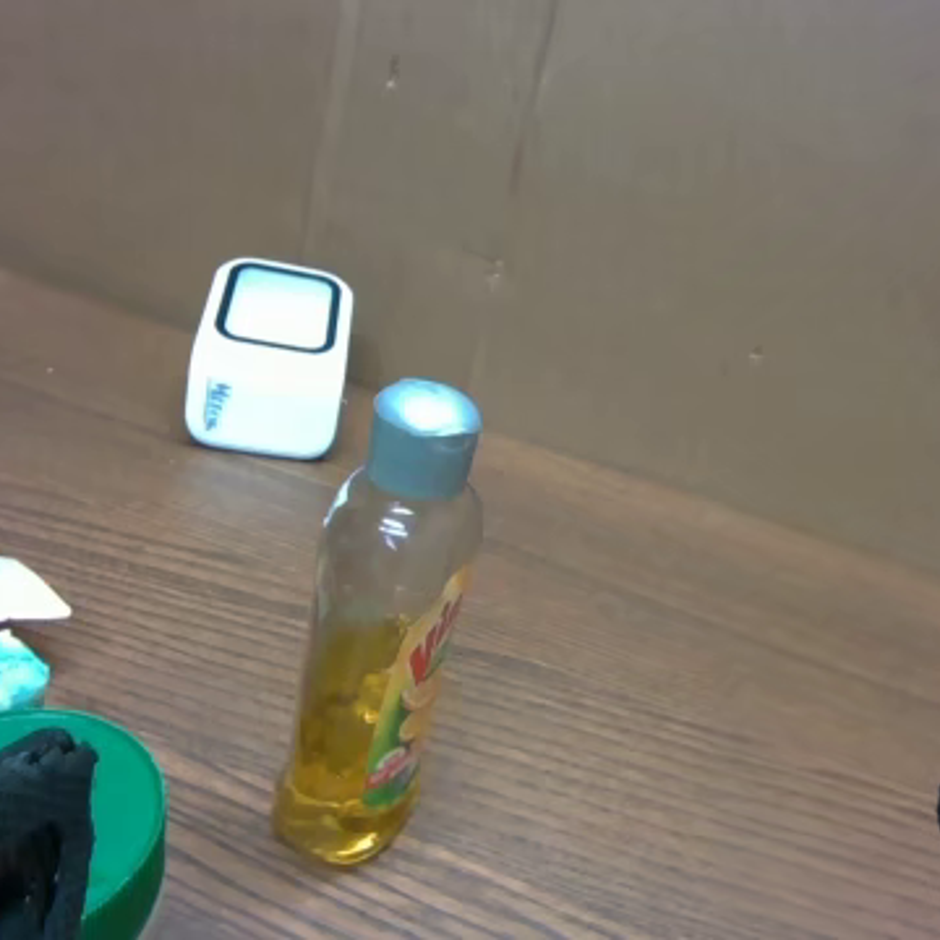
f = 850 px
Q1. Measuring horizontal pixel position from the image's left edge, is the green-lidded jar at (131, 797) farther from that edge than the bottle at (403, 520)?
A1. no

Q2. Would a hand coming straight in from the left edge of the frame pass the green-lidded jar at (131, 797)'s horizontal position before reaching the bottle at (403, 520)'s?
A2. yes

